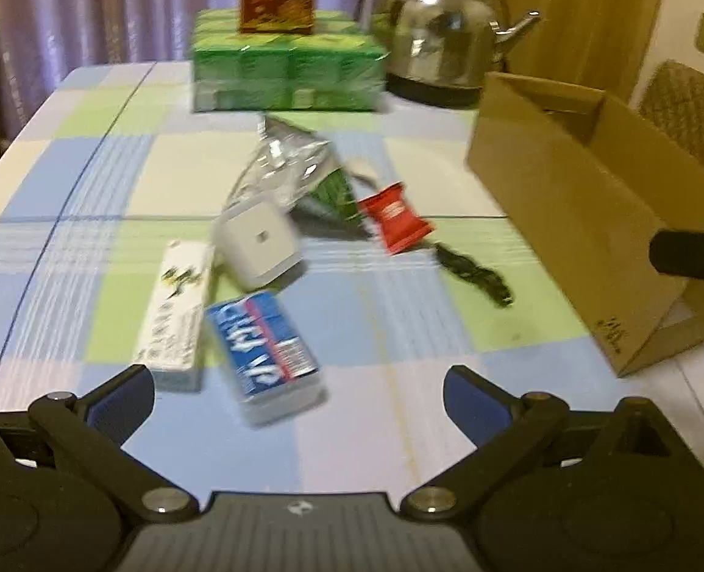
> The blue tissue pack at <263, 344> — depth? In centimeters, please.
28.3 cm.
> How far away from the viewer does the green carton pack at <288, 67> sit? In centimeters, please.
54.5 cm.
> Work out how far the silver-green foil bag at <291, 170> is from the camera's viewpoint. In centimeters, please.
40.4 cm.
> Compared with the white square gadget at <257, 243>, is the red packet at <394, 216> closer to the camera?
No.
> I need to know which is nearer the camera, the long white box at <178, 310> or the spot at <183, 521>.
The spot at <183, 521>.
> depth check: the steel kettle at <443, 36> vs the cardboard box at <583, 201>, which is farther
The steel kettle.
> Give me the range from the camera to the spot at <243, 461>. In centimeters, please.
25.7 cm.
